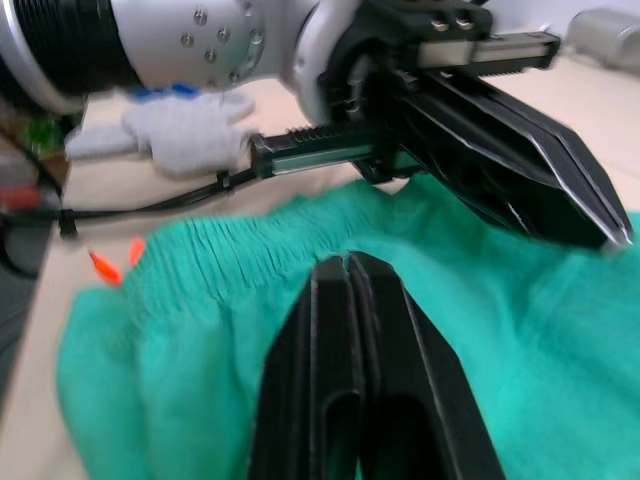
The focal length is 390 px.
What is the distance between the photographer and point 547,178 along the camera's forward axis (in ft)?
0.33

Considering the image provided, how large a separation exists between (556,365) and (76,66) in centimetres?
20.5

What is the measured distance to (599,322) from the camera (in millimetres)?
119

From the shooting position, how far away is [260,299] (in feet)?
0.39

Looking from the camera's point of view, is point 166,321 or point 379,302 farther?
point 166,321

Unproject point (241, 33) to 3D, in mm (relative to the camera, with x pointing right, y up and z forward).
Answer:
(-33, 84, 161)

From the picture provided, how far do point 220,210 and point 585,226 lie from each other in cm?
20.6

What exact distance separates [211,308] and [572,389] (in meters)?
0.11

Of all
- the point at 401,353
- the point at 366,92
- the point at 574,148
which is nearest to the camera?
the point at 401,353

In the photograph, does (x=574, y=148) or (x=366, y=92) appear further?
(x=366, y=92)

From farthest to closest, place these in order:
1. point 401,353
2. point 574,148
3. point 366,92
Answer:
point 366,92
point 574,148
point 401,353

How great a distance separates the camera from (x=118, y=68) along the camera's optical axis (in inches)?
6.33

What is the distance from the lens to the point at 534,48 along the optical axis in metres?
0.14

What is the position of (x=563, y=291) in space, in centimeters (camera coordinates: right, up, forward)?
(8.0, -1.7, 12.7)

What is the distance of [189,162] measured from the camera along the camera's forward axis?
29.9cm

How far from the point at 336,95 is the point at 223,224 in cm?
6.7

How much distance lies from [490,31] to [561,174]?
0.06 metres

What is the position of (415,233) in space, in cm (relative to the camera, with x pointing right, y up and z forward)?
(3.8, 0.2, 15.5)

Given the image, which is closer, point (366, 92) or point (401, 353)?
point (401, 353)

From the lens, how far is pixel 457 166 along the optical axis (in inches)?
4.67

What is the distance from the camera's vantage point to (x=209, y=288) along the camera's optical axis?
118 millimetres

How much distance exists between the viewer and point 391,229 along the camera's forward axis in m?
0.16

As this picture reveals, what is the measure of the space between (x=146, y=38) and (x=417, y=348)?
0.16m
